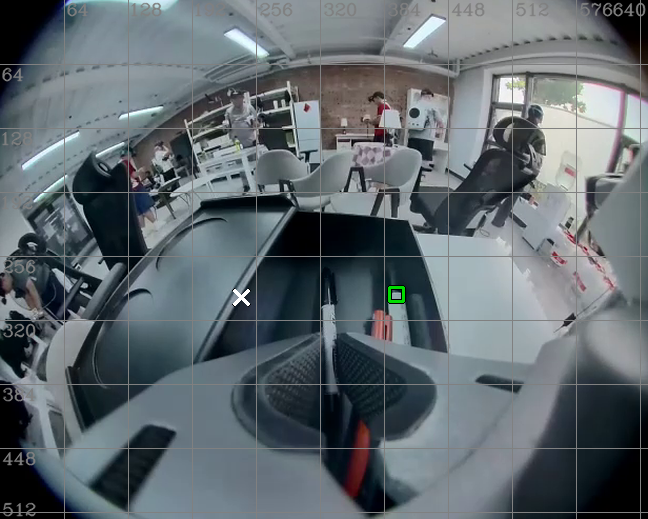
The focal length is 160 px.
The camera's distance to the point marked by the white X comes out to 8.8 cm.
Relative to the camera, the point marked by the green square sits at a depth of 13.2 cm.
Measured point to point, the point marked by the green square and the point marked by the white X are 12.2 cm apart.
